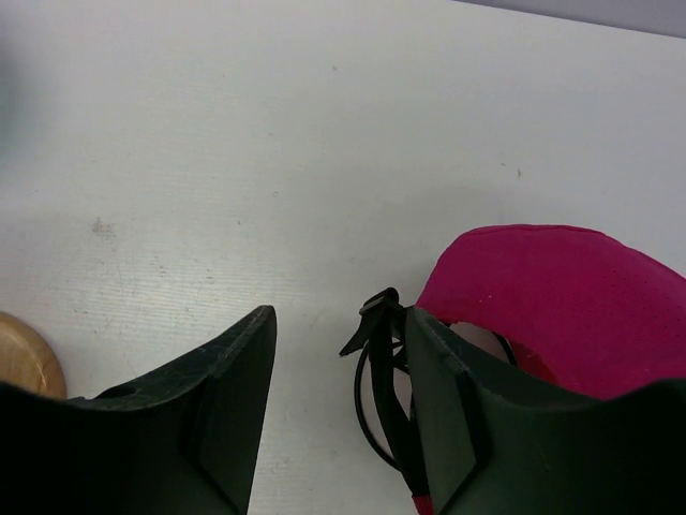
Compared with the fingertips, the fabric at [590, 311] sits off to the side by 88 millimetres right.
